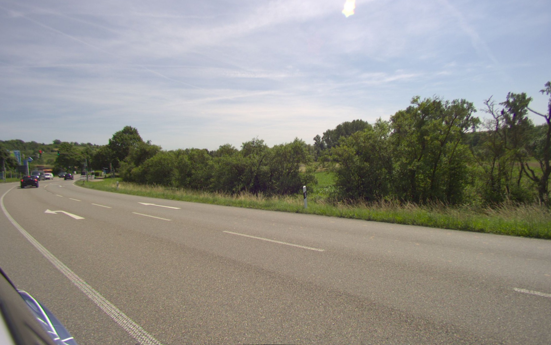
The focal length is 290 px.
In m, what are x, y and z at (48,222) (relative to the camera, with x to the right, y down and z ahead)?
(-7.45, 1.66, 9.60)

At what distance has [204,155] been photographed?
30.8 m

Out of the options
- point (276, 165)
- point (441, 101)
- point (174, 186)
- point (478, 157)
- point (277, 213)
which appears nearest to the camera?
point (277, 213)

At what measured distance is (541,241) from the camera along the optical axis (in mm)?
6110

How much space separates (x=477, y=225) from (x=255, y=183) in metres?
17.5

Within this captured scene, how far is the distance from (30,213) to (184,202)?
6899mm

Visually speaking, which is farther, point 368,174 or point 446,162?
point 368,174

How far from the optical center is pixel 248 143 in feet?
84.5

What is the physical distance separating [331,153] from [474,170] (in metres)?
7.77

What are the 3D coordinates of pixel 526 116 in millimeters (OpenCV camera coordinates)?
(10623, -2246, 11919)

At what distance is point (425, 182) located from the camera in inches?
612

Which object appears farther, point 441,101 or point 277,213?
point 441,101

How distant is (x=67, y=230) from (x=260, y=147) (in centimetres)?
1924

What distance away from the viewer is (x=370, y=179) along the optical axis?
651 inches

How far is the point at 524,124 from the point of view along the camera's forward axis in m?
12.3

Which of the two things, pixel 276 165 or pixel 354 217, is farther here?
pixel 276 165

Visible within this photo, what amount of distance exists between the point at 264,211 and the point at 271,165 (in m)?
10.1

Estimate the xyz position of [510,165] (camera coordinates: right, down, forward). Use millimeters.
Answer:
(10193, -264, 12188)

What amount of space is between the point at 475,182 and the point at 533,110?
3950mm

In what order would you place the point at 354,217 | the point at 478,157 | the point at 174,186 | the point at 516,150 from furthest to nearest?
1. the point at 174,186
2. the point at 478,157
3. the point at 516,150
4. the point at 354,217

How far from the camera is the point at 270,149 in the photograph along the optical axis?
25.9 m

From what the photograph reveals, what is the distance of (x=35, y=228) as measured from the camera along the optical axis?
8498 millimetres

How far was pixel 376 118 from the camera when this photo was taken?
18.0m
